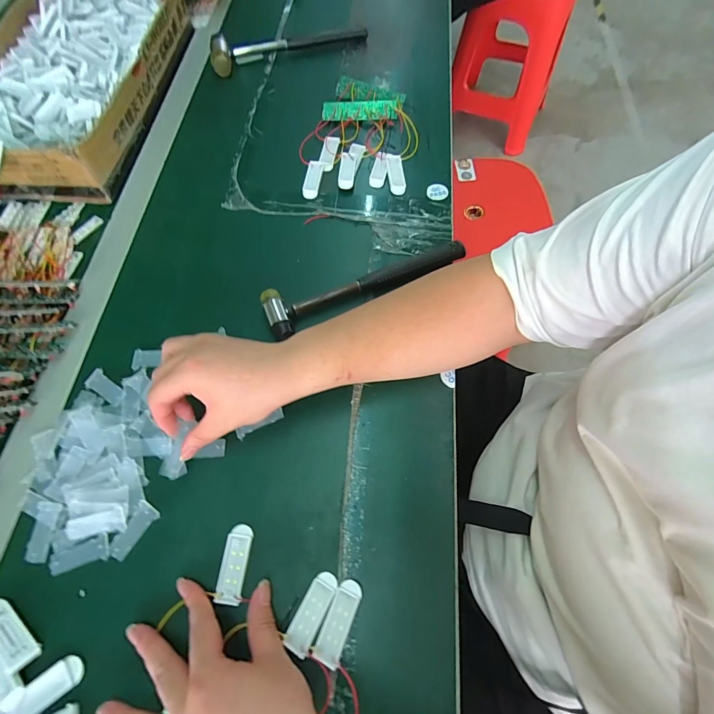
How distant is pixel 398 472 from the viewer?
0.34 meters

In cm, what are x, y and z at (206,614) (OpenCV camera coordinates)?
(-11.8, 20.0, 28.3)

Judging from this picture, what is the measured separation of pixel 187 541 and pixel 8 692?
152 millimetres

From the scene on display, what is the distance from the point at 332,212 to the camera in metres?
0.46

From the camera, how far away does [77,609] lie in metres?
0.30

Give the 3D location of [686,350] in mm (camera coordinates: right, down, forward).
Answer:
(191, -4, 211)

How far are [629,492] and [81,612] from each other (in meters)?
0.44

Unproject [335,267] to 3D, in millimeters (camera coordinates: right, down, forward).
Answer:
(-25, -108, 438)

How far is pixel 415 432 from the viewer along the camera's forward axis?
355 millimetres

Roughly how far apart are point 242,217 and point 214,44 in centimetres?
33.1

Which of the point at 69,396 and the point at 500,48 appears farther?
the point at 500,48

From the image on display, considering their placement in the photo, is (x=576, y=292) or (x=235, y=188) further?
(x=235, y=188)

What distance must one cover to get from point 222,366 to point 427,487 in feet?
0.69

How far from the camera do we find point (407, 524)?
0.32m

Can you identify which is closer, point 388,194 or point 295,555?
point 295,555

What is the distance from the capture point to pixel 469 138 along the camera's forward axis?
1563 mm

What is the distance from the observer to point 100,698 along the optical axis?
0.28 metres

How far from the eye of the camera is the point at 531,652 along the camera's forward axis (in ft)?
1.09

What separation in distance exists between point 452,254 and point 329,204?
0.17 meters

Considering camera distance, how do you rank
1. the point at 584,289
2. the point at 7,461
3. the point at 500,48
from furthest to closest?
the point at 500,48
the point at 7,461
the point at 584,289

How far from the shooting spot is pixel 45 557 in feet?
1.04

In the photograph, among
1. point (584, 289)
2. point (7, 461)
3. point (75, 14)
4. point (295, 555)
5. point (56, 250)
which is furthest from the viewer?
point (75, 14)

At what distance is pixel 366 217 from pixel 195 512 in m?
0.38
